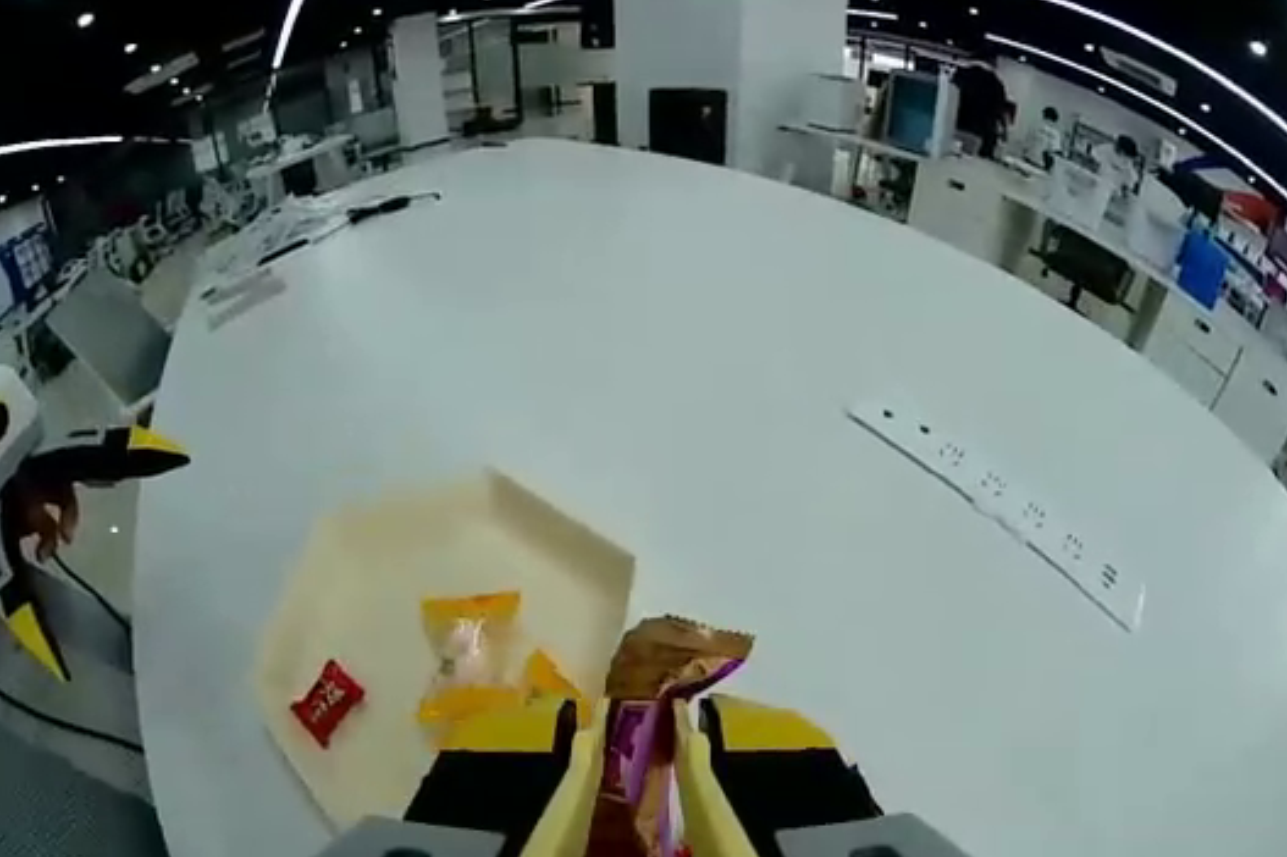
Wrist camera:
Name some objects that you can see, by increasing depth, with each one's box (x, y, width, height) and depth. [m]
red candy: [291, 659, 73, 88]; 0.209 m
yellow snack packet: [418, 591, 107, 146]; 0.225 m
beige hexagonal tray: [254, 471, 381, 357]; 0.277 m
white power strip: [847, 398, 298, 234]; 0.306 m
white cabinet: [908, 159, 96, 105]; 1.632 m

